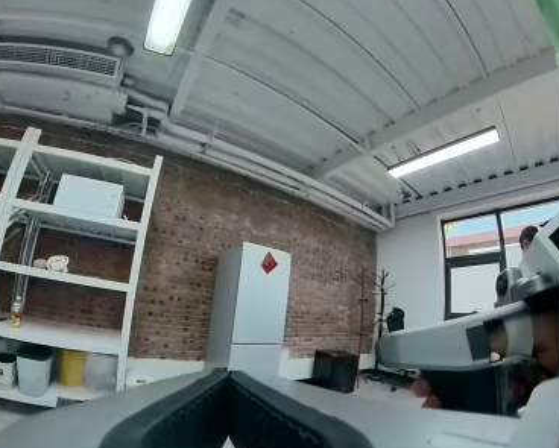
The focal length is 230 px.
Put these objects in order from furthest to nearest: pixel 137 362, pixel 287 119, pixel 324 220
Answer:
pixel 324 220 → pixel 287 119 → pixel 137 362

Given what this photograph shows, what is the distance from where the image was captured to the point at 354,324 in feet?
11.501

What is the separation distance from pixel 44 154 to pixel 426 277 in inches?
190.99

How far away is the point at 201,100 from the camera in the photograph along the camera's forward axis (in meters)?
2.112

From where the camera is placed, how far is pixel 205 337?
2022mm

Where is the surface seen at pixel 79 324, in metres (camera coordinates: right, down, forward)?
(-1.666, 0.817, 1.340)

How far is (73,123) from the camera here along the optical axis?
1589 millimetres

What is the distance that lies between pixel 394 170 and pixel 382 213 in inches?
69.75

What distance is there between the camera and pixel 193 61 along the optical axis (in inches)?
60.64

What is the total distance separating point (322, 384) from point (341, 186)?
2.809m

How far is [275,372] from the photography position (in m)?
1.758

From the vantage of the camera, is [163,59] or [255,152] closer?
[163,59]

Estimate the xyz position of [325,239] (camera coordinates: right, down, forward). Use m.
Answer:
(0.686, 0.216, 3.443)

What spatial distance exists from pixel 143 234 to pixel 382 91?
7.643ft

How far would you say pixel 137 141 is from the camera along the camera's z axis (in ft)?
6.814

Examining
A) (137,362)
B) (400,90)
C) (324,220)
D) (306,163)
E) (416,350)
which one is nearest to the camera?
(416,350)

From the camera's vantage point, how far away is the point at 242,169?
8.393 ft

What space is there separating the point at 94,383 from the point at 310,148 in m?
3.260

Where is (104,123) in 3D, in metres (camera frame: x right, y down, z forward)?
(-1.634, -1.066, 1.780)

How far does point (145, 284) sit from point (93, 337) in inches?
28.65

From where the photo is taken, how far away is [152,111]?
1.804m

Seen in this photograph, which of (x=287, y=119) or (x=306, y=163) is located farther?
(x=306, y=163)

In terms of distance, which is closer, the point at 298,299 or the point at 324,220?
the point at 298,299
